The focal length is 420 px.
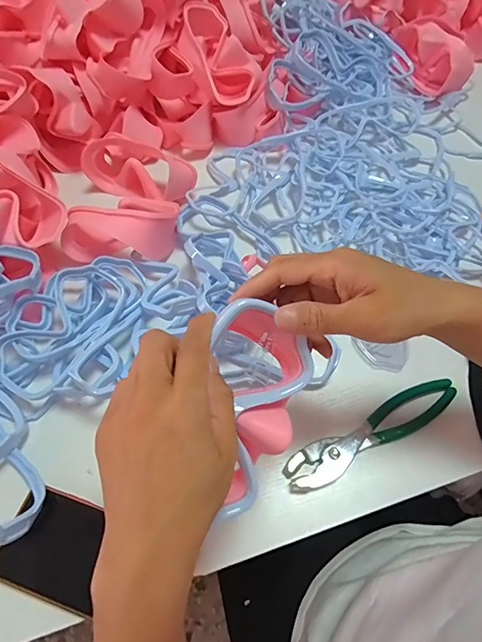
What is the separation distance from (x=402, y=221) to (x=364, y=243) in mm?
66

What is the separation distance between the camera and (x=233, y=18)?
1.993ft

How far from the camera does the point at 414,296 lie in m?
0.26

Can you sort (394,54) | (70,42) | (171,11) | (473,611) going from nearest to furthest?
1. (473,611)
2. (70,42)
3. (171,11)
4. (394,54)

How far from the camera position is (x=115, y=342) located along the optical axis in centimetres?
46.2

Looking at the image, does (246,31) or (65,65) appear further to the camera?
(246,31)

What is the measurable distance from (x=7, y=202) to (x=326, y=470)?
43.8 cm

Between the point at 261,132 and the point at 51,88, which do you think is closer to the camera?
the point at 51,88

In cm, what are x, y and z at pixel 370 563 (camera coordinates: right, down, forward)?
(13.1, 24.4, 43.4)

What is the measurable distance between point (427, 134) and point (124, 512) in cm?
67.3

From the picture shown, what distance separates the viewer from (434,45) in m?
0.65

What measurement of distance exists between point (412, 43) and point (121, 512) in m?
0.81

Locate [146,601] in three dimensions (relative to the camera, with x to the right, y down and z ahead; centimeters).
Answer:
(-4.4, 13.3, 20.8)

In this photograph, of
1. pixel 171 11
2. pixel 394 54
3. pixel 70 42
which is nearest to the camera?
pixel 70 42

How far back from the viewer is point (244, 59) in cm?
56.4

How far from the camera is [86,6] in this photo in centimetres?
51.9

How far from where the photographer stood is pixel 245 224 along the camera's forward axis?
54.3cm

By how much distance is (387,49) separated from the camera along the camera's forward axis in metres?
0.68

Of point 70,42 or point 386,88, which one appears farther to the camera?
point 386,88

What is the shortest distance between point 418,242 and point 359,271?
31.3cm

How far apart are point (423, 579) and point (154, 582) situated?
23.1 centimetres

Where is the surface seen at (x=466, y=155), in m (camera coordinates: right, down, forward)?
(0.346, -0.253, 0.629)

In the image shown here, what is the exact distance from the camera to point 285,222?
1.802ft
